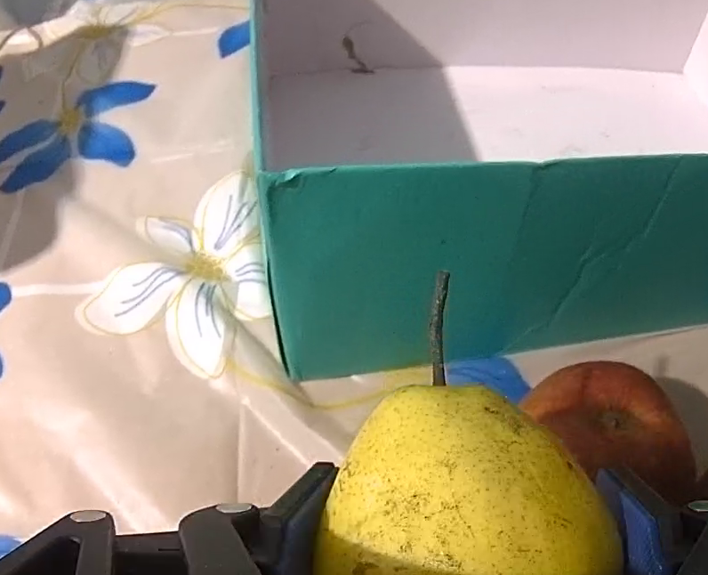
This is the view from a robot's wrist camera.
Between the spot at pixel [525, 506] and the spot at pixel [42, 329], the one more in the foreground is the spot at pixel [525, 506].
Between the spot at pixel [599, 264] and the spot at pixel [77, 89], the one more in the foreground is the spot at pixel [599, 264].
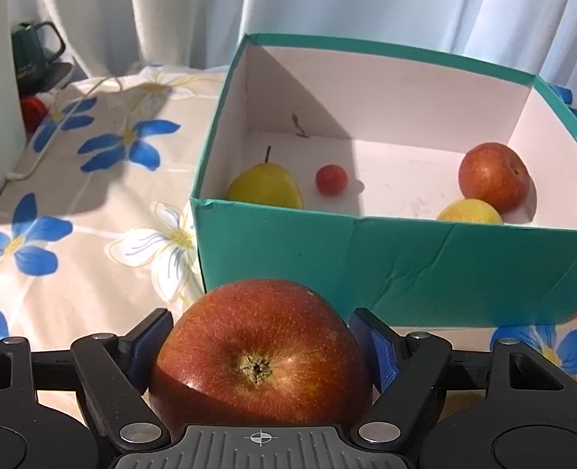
Between the spot at pixel [289, 404] and the spot at pixel [407, 306], the one more in the foreground is the spot at pixel [289, 404].
Between the spot at pixel [520, 295] and the spot at pixel [491, 164], the one more in the foreground is the spot at pixel [520, 295].
